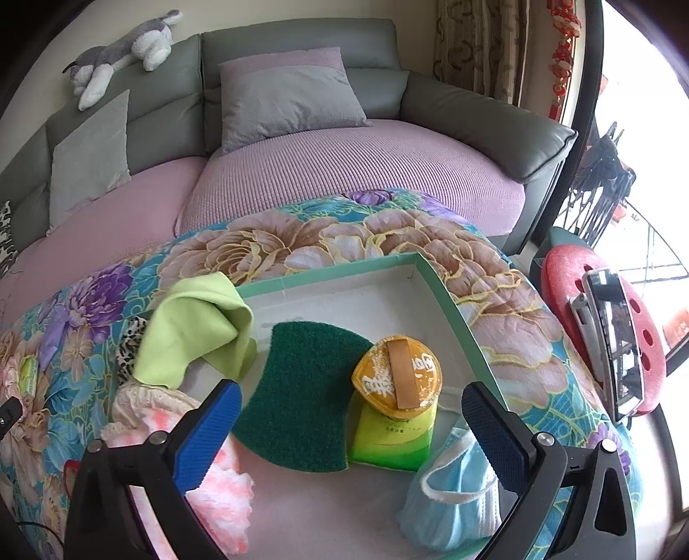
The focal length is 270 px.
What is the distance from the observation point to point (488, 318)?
0.207 m

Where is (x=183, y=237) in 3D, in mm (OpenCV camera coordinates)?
(-236, -95, 316)

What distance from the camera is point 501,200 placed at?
521mm

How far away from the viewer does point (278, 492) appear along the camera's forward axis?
0.451 feet

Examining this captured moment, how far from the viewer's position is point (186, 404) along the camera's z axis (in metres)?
0.140

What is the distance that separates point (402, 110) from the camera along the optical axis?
78.5cm

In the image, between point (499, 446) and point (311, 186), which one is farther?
point (311, 186)

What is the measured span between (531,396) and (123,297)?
0.438 meters

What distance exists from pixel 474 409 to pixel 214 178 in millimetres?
568

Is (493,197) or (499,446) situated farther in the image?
(493,197)

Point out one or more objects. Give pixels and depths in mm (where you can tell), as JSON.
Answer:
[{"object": "blue mask", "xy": [452, 496], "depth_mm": 98}, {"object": "dark green sponge", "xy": [306, 396], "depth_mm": 151}, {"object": "red stool", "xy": [567, 276], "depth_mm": 274}, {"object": "pink cloth", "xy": [215, 487], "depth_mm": 108}, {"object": "green pack", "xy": [390, 440], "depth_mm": 139}, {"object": "plush toy", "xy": [116, 56]}]

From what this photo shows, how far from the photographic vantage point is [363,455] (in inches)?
5.28

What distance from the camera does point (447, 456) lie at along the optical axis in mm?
103

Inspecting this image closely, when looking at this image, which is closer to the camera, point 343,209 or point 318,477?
point 318,477

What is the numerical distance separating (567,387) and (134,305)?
0.443m

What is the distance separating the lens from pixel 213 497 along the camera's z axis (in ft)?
0.337

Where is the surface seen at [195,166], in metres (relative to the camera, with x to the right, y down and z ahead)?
(-0.463, -0.416, 0.621)

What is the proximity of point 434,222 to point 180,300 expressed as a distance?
29.2 cm
